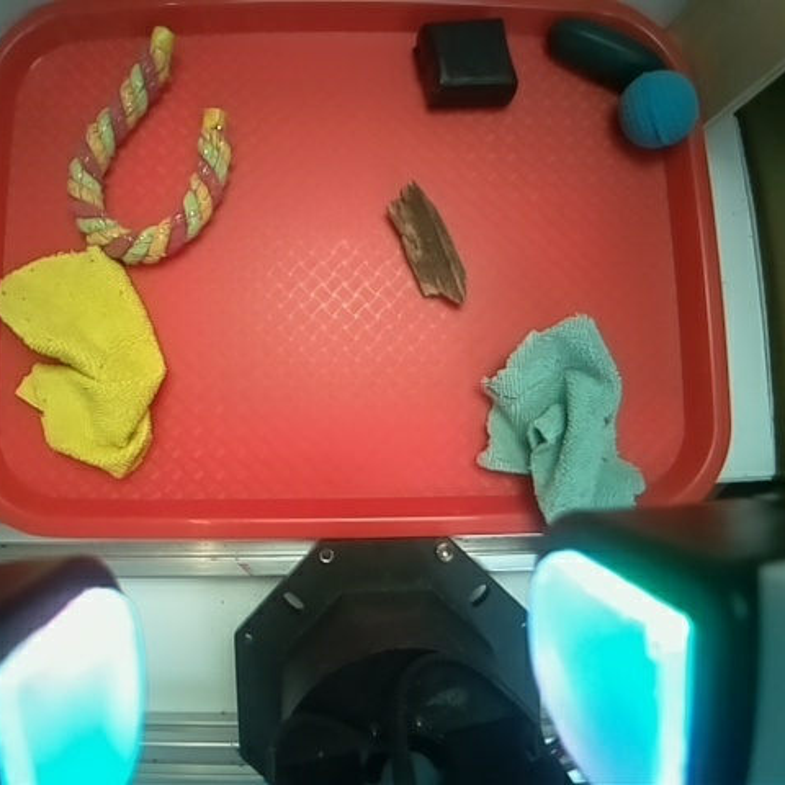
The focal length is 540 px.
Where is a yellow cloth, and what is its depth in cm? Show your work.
Position in the image: (92, 350)
Edges: (50, 257), (123, 477)
Apparent size = sqrt((123 - 50)^2 + (477 - 257)^2) = 232 px
Real size: about 12.1 cm
Distance from the camera = focal length * real size / apparent size = 540 * 12.1 / 232 = 28.2 cm
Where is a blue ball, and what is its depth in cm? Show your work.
Position in the image: (658, 110)
Edges: (619, 109), (699, 109)
Apparent size = 699 - 619 = 80 px
Real size: about 4.2 cm
Distance from the camera = focal length * real size / apparent size = 540 * 4.2 / 80 = 28.4 cm
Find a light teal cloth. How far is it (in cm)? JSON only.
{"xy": [556, 411], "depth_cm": 27.7}
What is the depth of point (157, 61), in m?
0.281
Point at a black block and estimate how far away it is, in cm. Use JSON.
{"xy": [465, 62], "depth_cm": 27.8}
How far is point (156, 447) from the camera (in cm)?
27.9
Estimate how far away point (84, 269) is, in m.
0.274
